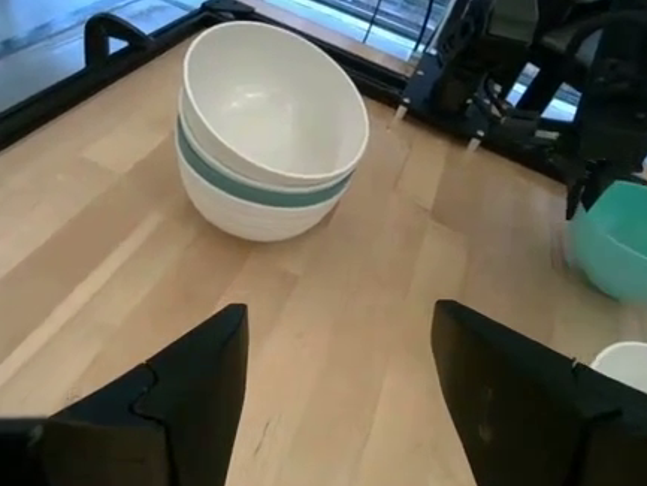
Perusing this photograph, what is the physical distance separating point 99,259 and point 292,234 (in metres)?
0.151

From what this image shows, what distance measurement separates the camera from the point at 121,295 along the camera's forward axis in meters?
0.345

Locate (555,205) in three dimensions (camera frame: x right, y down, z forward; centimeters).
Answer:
(29.1, -4.7, 63.0)

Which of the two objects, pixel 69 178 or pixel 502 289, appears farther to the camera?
pixel 502 289

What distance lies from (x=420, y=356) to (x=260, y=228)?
16.5cm

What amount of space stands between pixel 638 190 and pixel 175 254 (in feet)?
1.582

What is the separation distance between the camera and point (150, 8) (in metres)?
2.684

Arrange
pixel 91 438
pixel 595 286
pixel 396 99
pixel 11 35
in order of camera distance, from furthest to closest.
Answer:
pixel 11 35, pixel 396 99, pixel 595 286, pixel 91 438

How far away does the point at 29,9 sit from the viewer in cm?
230.4

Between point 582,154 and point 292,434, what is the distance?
1.146 ft

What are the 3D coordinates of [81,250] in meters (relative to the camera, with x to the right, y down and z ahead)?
(-0.187, 0.006, 0.360)

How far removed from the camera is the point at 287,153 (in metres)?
0.426

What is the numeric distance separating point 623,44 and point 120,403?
1.615ft

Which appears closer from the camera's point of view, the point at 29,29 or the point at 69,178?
the point at 69,178

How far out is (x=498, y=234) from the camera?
55.1 centimetres

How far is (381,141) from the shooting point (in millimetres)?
610

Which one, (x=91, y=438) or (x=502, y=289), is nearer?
(x=91, y=438)

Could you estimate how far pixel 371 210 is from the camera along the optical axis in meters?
0.509

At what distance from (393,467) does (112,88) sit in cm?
46.6

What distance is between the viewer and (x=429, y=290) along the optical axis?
452mm

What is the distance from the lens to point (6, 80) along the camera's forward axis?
1886 millimetres

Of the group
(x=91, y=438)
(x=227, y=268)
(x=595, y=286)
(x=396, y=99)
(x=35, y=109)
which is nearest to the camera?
(x=91, y=438)

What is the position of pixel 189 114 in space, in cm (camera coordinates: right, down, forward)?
(-9.3, -8.8, 32.6)
